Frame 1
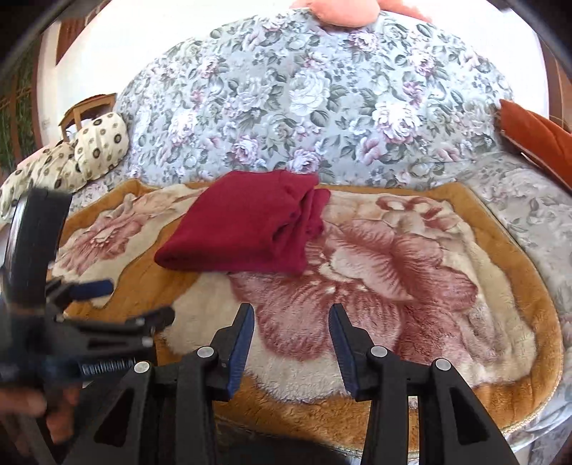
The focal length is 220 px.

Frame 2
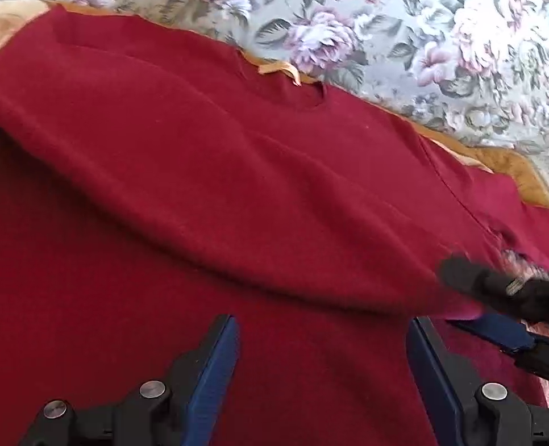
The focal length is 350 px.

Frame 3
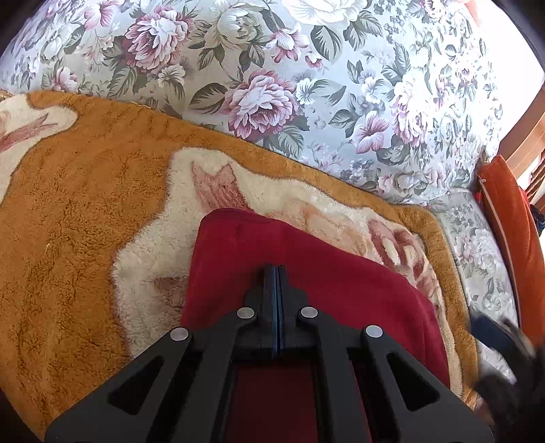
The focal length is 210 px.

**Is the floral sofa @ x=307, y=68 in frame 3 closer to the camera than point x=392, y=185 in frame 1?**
Yep.

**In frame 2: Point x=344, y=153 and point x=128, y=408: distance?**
Approx. 272 millimetres.

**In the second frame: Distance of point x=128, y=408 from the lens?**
Approx. 69 millimetres.

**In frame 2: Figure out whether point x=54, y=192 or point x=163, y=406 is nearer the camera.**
Point x=163, y=406.

